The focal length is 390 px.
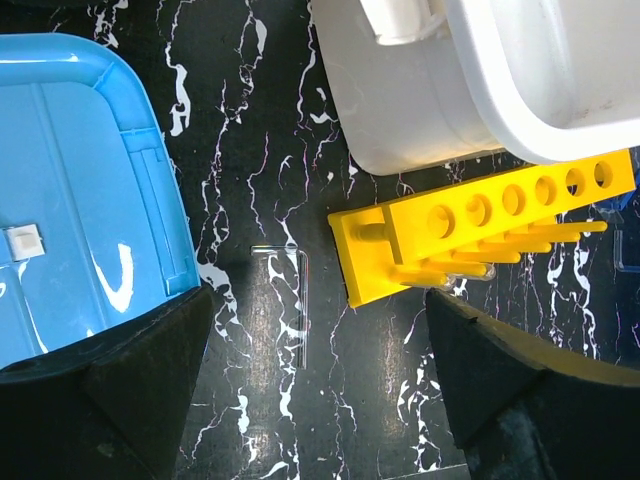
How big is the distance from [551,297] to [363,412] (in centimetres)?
23.6

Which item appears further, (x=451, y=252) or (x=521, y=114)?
(x=451, y=252)

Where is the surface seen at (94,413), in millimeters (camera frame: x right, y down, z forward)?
(-43, 32, 73)

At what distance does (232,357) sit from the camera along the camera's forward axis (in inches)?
11.45

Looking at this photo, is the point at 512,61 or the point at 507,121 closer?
the point at 507,121

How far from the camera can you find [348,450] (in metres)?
0.322

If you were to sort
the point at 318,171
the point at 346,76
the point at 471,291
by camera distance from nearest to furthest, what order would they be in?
the point at 346,76
the point at 318,171
the point at 471,291

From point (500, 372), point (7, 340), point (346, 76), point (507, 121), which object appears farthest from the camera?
point (346, 76)

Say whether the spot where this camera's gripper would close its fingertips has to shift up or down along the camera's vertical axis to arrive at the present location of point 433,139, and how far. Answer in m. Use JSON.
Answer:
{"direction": "up", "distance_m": 0.079}

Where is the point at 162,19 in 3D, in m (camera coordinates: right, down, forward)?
(-0.114, -0.161, 0.278)

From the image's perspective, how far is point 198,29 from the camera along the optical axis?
11.27 inches

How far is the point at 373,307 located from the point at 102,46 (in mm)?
272

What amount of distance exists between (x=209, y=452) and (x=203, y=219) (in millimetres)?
171

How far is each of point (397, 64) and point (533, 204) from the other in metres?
0.141

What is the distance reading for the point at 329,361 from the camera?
31.8cm

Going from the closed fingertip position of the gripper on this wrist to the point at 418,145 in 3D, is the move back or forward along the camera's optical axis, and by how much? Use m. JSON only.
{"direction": "forward", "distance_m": 0.092}

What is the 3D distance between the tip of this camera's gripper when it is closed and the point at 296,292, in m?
0.162

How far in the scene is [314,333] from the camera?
1.030 ft

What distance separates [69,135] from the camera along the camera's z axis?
0.814 ft

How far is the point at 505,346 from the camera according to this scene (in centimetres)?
8.7

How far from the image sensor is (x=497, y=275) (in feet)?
1.249

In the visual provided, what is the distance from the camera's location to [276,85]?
0.306 metres

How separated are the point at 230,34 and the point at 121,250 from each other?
0.180 m

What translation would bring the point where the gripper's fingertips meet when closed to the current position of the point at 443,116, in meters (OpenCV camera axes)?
(0.066, -0.086, 0.055)

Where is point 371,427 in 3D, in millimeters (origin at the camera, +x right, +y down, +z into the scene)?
(43, 156, 330)

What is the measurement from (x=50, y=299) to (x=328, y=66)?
258 mm

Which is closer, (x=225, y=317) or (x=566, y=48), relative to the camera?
(x=225, y=317)
